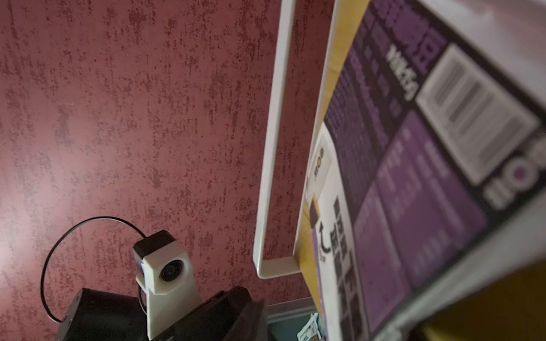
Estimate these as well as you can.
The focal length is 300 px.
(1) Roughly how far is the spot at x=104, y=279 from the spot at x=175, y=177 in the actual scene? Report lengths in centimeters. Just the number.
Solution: 27.3
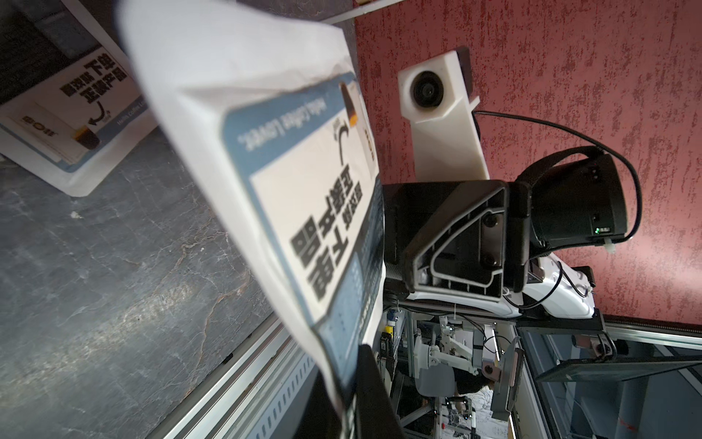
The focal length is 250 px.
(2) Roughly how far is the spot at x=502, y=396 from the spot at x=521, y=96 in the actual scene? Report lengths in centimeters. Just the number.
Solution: 70.5
